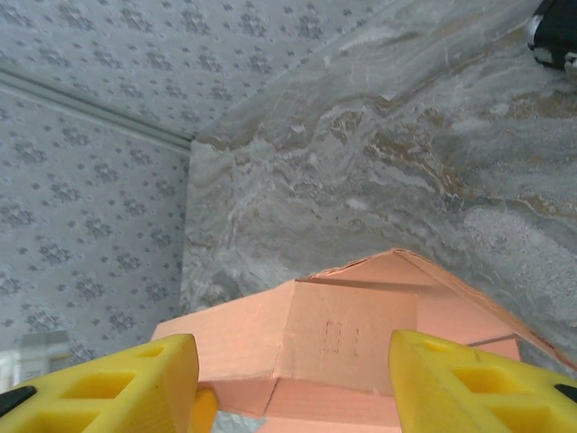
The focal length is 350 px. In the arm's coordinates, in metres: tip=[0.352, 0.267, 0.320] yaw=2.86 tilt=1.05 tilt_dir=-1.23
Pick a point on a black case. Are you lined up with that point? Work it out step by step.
Black case: at (552, 27)
Going straight down, the gripper lands at: (368, 346)
Error right in the picture: about 0.067 m
Error up in the picture: about 0.231 m
Picture right, in the arm's axes = (cos(yaw), sin(yaw)) = (cos(2.86), sin(2.86)) = (-0.961, 0.278)
Picture up, in the arm's axes = (-sin(yaw), cos(yaw)) = (-0.278, -0.961)
Move = error right * picture right + error up * picture up = 0.067 * (-0.961, 0.278) + 0.231 * (-0.278, -0.961) = (-0.129, -0.203) m
Goal = tip + move = (0.352, 0.267) + (-0.129, -0.203) = (0.223, 0.064) m
Length of the move = sqrt((-0.129)^2 + (-0.203)^2) = 0.241 m
Lined up (within 0.02 m)? 0.241 >= 0.02, so no
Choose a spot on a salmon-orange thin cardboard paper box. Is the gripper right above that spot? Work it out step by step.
Salmon-orange thin cardboard paper box: at (293, 354)
Going straight down, the gripper lands at: (368, 346)
Error right in the picture: about -0.019 m
Error up in the picture: about -0.002 m
Picture right, in the arm's axes = (cos(yaw), sin(yaw)) = (cos(2.86), sin(2.86)) = (-0.961, 0.278)
Picture up, in the arm's axes = (-sin(yaw), cos(yaw)) = (-0.278, -0.961)
Move = error right * picture right + error up * picture up = -0.019 * (-0.961, 0.278) + (-0.002) * (-0.278, -0.961) = (0.019, -0.003) m
Goal = tip + move = (0.352, 0.267) + (0.019, -0.003) = (0.371, 0.264) m
Length of the move = sqrt(0.019^2 + (-0.003)^2) = 0.019 m
Lined up (within 0.02 m)? 0.019 < 0.02, so yes
